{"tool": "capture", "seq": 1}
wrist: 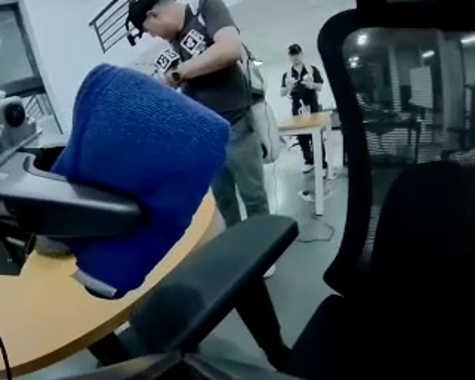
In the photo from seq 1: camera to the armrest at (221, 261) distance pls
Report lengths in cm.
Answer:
24.3 centimetres
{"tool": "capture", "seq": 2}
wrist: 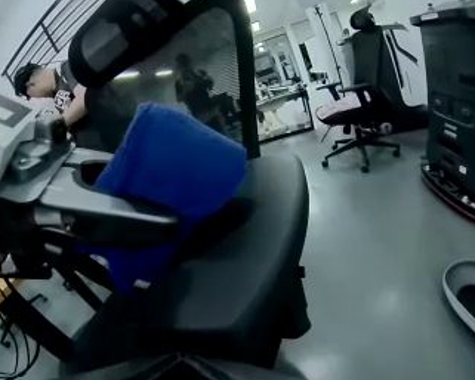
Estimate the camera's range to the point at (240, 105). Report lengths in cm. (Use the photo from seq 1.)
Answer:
108.4 centimetres
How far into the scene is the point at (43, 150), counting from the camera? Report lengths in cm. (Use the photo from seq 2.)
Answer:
11.9 centimetres
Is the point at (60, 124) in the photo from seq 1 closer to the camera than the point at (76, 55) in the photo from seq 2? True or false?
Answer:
false
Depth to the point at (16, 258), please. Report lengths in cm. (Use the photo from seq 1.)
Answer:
11.6 centimetres
